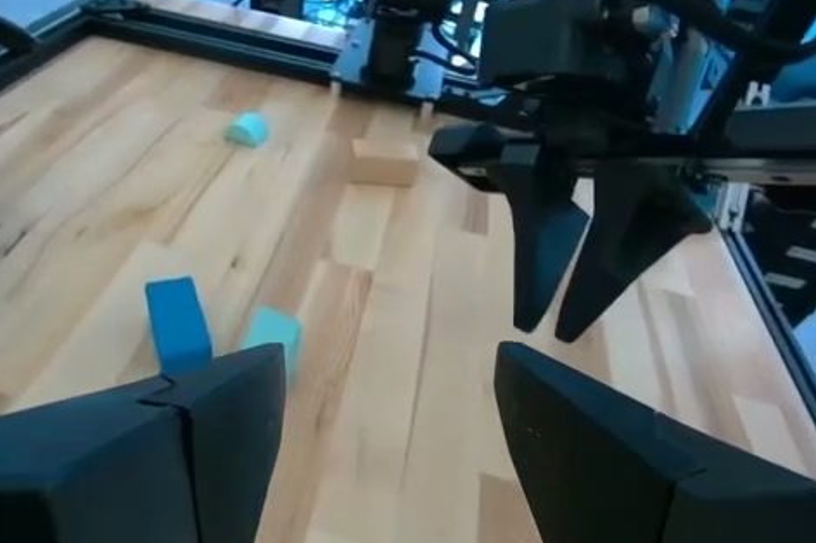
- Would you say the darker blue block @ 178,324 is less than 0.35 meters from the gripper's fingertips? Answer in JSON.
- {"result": true}
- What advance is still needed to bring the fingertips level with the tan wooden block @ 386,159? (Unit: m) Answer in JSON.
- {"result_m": 0.420}
